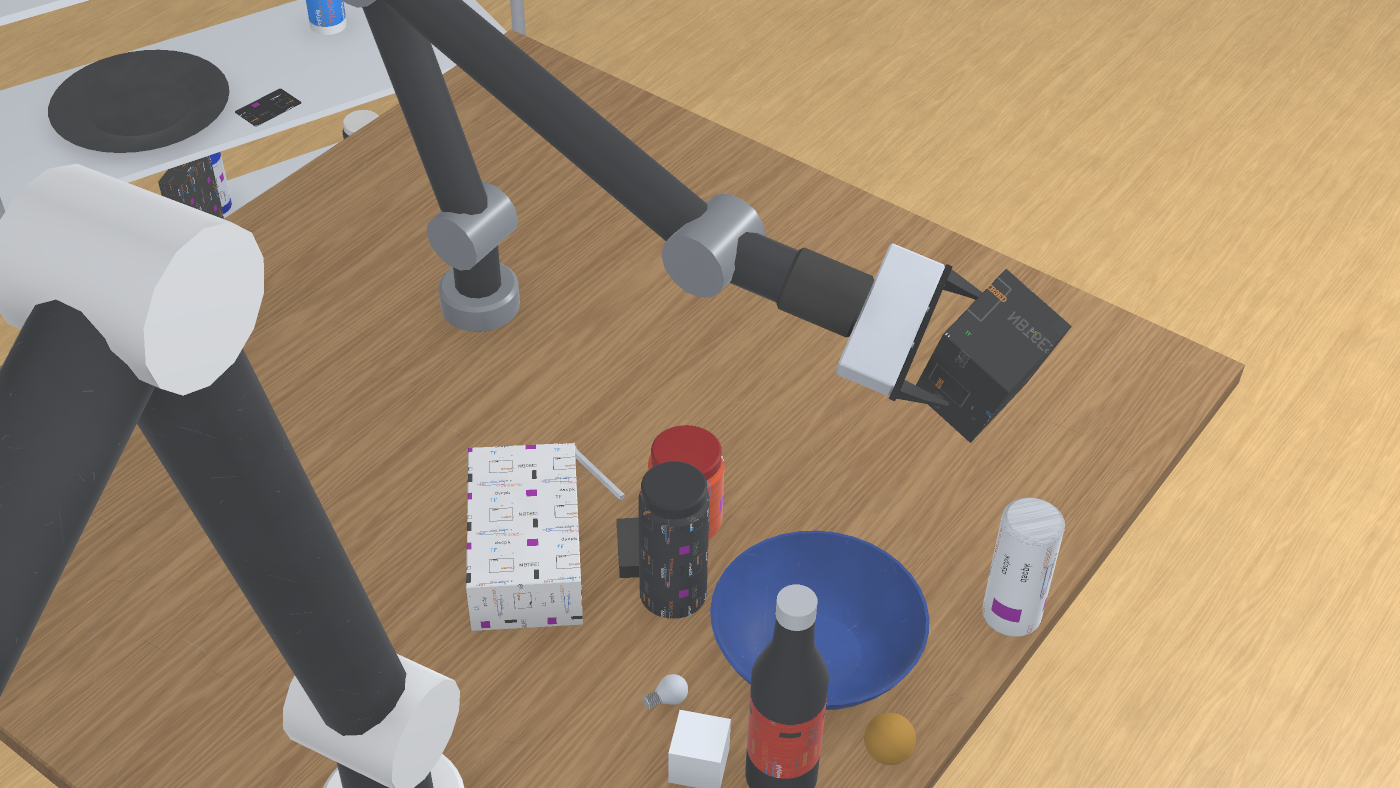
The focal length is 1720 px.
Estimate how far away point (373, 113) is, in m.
2.857
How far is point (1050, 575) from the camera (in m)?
1.480
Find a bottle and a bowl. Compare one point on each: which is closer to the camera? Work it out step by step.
Bottle: at (788, 698), depth ~ 130.4 cm
Bowl: at (851, 613), depth ~ 153.7 cm
Compare the depths: 130.4 < 153.7
Answer: bottle
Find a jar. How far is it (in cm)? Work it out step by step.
Position in the image: (673, 539)
Edges: (639, 540), (707, 540)
Apparent size = 707 - 639 = 68 px
Real size ~ 5.8 cm
Distance = focal length * real size / apparent size = 1720 * 5.8 / 68 = 146.7 cm
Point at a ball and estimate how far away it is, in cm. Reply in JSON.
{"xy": [890, 738], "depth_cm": 140.6}
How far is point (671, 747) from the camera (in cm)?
139.2
